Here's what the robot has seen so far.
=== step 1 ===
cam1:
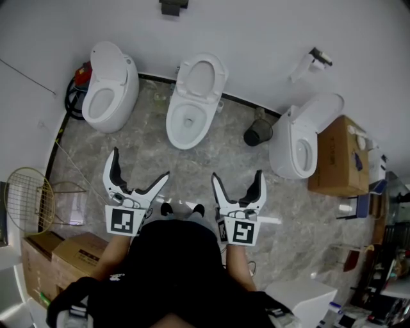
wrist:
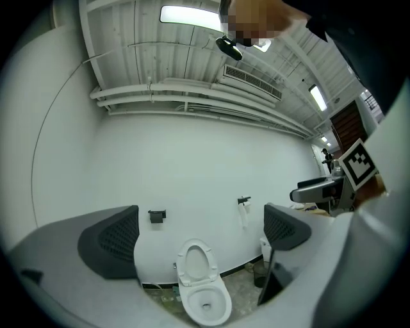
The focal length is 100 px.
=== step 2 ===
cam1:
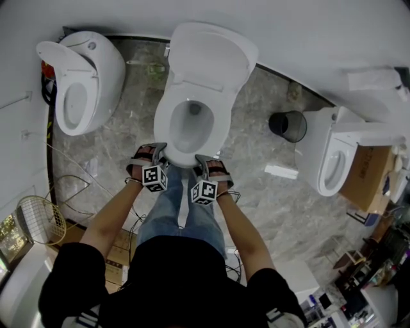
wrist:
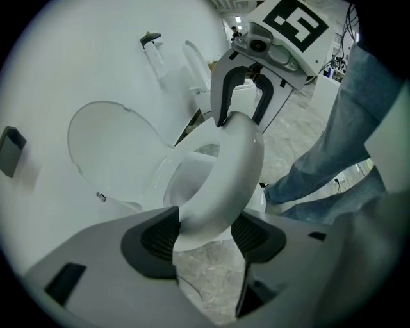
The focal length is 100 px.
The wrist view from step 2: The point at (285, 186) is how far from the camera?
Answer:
0.44 meters.
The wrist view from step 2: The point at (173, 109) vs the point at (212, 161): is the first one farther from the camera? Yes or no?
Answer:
Yes.
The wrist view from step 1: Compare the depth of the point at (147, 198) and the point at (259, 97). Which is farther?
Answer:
The point at (259, 97).
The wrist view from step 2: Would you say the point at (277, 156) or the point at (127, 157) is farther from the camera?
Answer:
The point at (277, 156).
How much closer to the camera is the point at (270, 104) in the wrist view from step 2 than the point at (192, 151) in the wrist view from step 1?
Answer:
1.22 meters.
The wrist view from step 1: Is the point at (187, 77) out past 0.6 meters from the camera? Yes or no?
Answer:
Yes.
